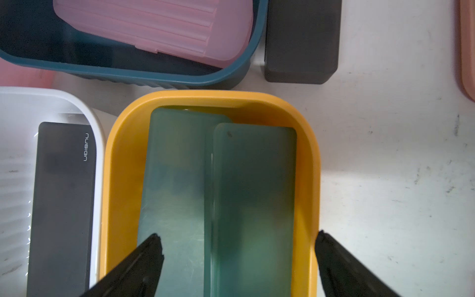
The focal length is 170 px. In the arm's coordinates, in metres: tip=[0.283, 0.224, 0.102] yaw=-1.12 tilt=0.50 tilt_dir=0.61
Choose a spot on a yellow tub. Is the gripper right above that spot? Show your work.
Yellow tub: pixel (259, 108)
Where the gripper would land: (240, 232)
Error right in the image ~ 0.012 m
Error up in the image ~ 0.080 m
Image right, in the arm's axes = (cos(yaw), sin(yaw)) = (cos(-1.12), sin(-1.12)) = (0.436, -0.900)
Image up, in the arm's axes = (-sin(yaw), cos(yaw)) = (0.900, 0.436)
Move = error right * image right + error up * image up = 0.012 * (0.436, -0.900) + 0.080 * (0.900, 0.436) = (0.077, 0.024) m
Target = tip + move = (0.283, 0.224) + (0.077, 0.024) = (0.360, 0.248) m
Length of the move = sqrt(0.077**2 + 0.024**2) = 0.081 m
Lined up (within 0.02 m)? 0.081 >= 0.02, so no
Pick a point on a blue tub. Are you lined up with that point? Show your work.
Blue tub: pixel (40, 42)
Where the gripper would land: (240, 232)
Error right in the image ~ -0.211 m
Error up in the image ~ 0.151 m
Image right, in the arm's axes = (cos(yaw), sin(yaw)) = (cos(-1.12), sin(-1.12)) = (0.436, -0.900)
Image up, in the arm's axes = (-sin(yaw), cos(yaw)) = (0.900, 0.436)
Move = error right * image right + error up * image up = -0.211 * (0.436, -0.900) + 0.151 * (0.900, 0.436) = (0.044, 0.256) m
Target = tip + move = (0.283, 0.224) + (0.044, 0.256) = (0.327, 0.480) m
Length of the move = sqrt(0.044**2 + 0.256**2) = 0.260 m
Lined up (within 0.02 m)? 0.260 >= 0.02, so no
